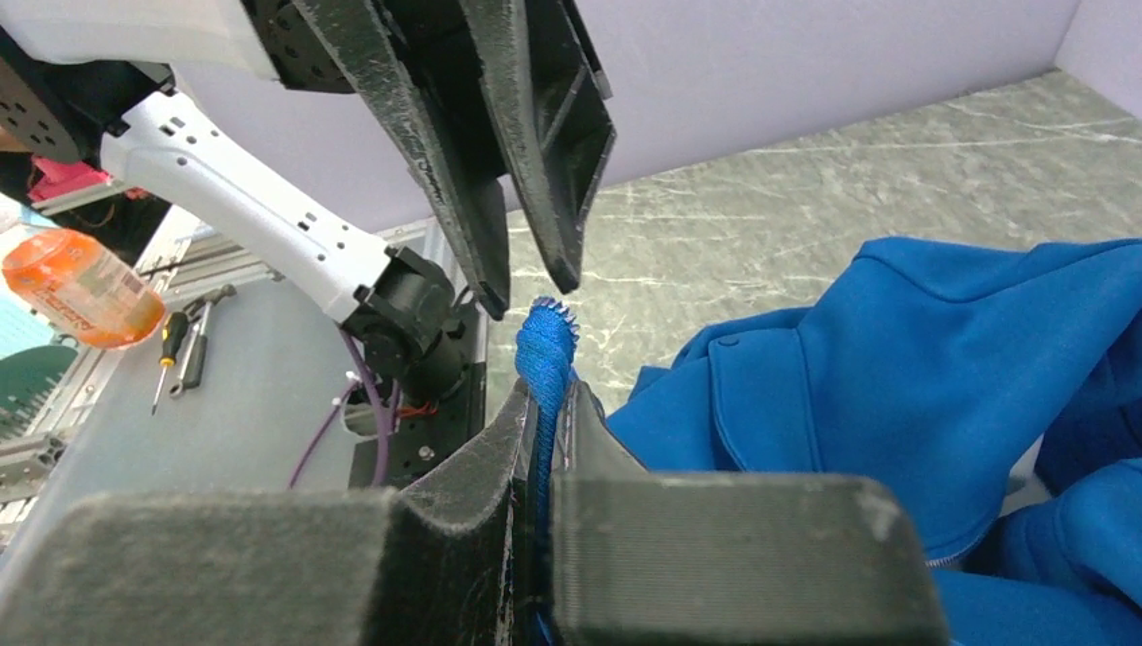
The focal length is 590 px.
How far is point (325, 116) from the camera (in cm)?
67.8
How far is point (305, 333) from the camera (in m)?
0.686
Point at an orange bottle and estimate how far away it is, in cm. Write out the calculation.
Pixel: (65, 275)
Opposite edges: (55, 324), (111, 253)
Span in pixels = √((111 − 55)² + (324 − 253)²) = 90 px
Physical span ≈ 10.8 cm
Depth = focal length × physical span / span in pixels = 590 × 10.8 / 90 = 70.8 cm
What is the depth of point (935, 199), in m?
0.590
